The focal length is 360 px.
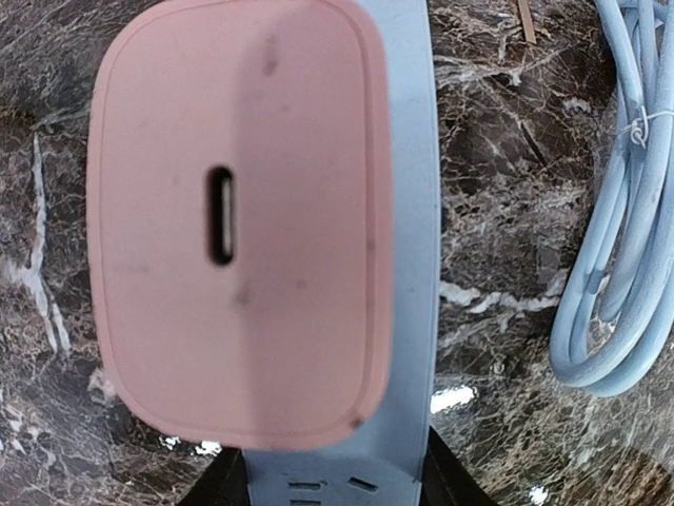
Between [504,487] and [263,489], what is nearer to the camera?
[263,489]

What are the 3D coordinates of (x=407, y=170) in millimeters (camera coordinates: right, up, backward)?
(16, 17, -69)

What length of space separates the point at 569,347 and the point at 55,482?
204 mm

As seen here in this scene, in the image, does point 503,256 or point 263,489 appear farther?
point 503,256

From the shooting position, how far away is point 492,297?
10.8 centimetres

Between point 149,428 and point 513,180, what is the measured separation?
0.470ft

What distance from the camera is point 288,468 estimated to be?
77 mm

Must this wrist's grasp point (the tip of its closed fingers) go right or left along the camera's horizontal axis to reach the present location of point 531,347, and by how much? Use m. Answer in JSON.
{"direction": "right", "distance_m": 0.070}

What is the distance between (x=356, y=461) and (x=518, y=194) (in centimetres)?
9.3

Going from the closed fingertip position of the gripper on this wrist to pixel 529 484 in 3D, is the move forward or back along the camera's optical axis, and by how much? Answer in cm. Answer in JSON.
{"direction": "forward", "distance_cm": 2.8}

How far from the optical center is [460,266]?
0.346 ft

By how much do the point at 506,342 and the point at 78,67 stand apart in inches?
6.59

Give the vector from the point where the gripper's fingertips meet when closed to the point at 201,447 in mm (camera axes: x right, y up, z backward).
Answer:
(-43, -8, -8)

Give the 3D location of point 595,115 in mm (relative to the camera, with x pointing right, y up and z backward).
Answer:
(105, 54, -108)

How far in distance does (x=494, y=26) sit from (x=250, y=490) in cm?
16.2

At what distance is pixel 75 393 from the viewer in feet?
0.31

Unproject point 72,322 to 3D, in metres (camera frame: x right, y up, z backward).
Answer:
(-0.080, -0.021, -0.093)

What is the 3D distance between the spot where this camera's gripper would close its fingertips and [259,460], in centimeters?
2.5

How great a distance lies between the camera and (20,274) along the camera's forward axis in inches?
3.49

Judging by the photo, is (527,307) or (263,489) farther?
(527,307)

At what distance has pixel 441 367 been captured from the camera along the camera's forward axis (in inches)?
4.25

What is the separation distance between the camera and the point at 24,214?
8.7cm

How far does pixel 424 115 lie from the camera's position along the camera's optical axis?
0.225 feet

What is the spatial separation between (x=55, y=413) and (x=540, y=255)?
179 millimetres

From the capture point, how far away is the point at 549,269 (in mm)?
110
